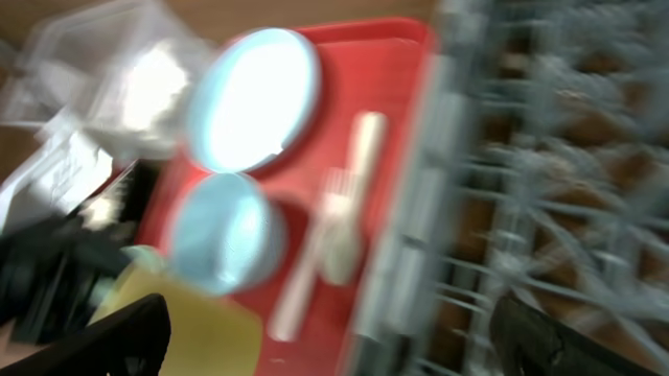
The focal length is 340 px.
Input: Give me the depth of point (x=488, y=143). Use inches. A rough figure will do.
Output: 10
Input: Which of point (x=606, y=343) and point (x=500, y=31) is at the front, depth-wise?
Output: point (x=606, y=343)
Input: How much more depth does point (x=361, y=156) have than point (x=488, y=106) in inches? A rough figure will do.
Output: 2
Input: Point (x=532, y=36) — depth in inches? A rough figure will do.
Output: 10
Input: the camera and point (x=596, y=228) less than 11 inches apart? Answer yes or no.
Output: yes
